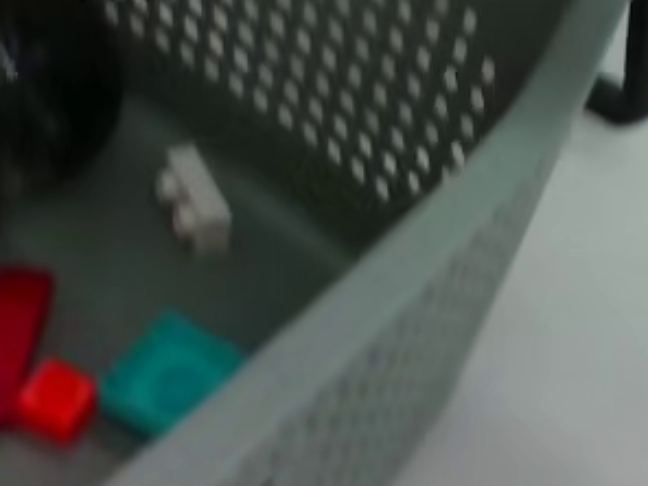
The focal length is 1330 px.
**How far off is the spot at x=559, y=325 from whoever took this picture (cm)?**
42.1

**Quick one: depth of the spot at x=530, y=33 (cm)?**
33.7

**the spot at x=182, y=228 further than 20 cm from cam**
yes

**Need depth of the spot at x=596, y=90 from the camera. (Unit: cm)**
47.1

